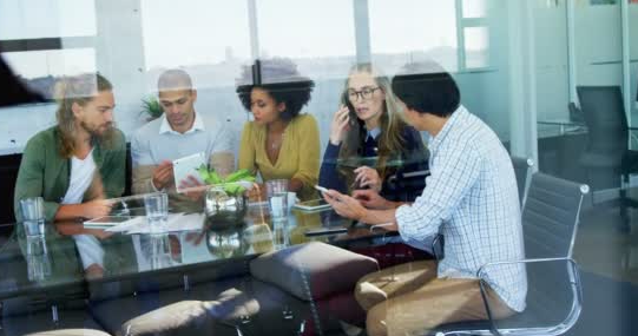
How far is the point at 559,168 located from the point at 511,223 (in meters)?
2.79

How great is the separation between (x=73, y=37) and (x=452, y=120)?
190 cm

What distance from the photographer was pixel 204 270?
4.13m

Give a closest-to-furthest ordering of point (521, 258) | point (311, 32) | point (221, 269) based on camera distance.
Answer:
point (521, 258)
point (221, 269)
point (311, 32)

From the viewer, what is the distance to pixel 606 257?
19.4 ft

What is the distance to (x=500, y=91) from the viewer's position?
571cm

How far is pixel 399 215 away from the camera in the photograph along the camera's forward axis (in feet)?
11.7

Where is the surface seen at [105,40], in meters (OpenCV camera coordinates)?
(-0.99, -0.59, 4.57)

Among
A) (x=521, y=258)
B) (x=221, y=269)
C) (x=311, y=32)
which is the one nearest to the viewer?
(x=521, y=258)

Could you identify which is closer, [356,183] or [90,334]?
[90,334]

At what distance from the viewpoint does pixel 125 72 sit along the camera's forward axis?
4.63m

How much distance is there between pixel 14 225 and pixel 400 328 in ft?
5.87

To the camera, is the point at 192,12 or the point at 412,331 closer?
the point at 412,331

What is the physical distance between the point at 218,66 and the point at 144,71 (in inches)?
14.2

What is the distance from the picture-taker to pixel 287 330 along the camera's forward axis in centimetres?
427

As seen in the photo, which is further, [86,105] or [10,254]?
[86,105]

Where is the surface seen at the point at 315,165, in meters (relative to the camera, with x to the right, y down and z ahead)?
(-0.02, -0.01, 4.93)

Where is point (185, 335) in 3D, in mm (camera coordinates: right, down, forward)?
(-558, 701, 4130)

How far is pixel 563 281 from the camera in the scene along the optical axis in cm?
383

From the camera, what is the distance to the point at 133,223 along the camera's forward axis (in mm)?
4153

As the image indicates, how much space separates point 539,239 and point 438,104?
2.09 feet

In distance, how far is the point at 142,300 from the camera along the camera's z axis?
4.27 meters

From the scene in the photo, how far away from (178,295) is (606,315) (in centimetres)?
222
